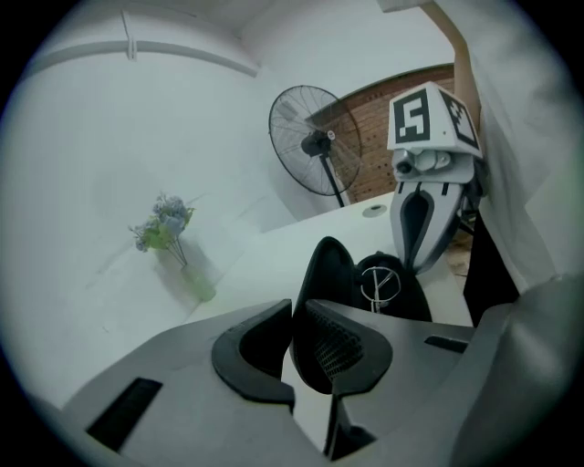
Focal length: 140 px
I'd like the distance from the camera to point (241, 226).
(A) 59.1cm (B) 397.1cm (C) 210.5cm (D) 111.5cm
A
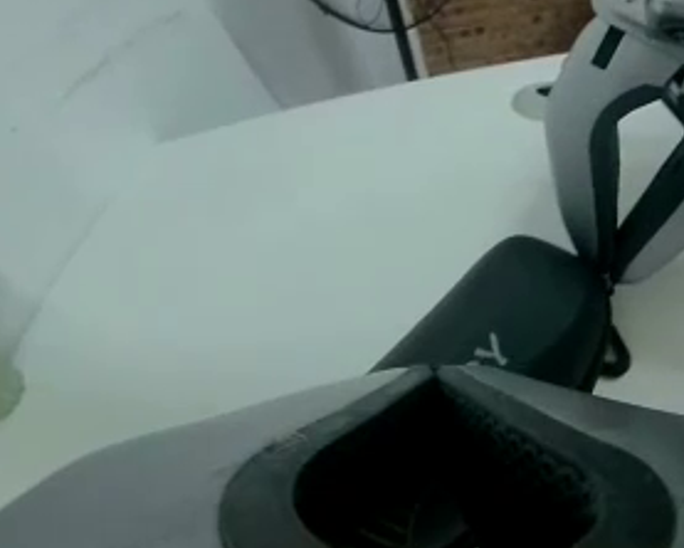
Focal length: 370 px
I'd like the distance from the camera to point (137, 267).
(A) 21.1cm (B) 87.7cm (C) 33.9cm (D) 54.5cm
C
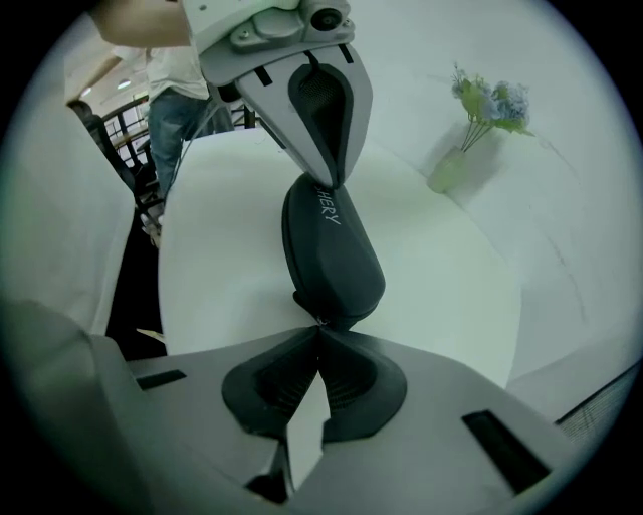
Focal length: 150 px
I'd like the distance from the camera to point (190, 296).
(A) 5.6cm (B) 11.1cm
B
